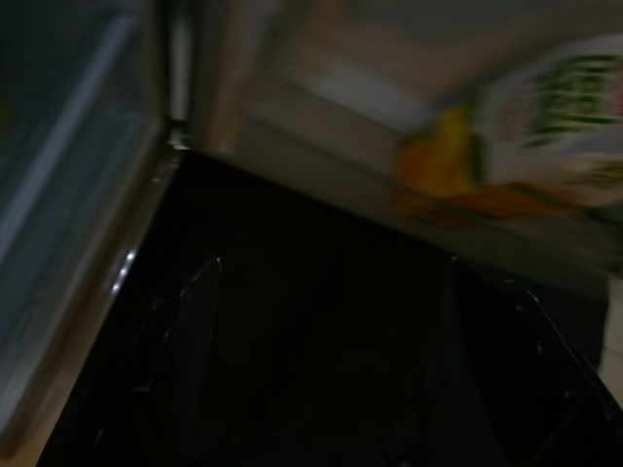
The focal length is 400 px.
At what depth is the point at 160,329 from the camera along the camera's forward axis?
7.2 cm

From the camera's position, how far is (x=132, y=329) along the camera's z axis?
0.073 meters

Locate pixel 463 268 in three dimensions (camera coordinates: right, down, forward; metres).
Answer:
(0.039, 0.009, 0.105)

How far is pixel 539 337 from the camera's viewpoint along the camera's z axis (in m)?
0.073

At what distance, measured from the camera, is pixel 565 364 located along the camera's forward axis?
0.069 meters

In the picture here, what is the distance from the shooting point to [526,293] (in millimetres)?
82

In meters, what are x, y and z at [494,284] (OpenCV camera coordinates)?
(0.040, 0.012, 0.089)

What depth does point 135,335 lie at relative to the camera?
7.1 cm

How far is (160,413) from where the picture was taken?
0.072 meters

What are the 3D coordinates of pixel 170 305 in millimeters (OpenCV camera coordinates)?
(-28, 14, 77)

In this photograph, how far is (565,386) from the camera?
65mm

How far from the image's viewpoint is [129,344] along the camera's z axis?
0.069 m
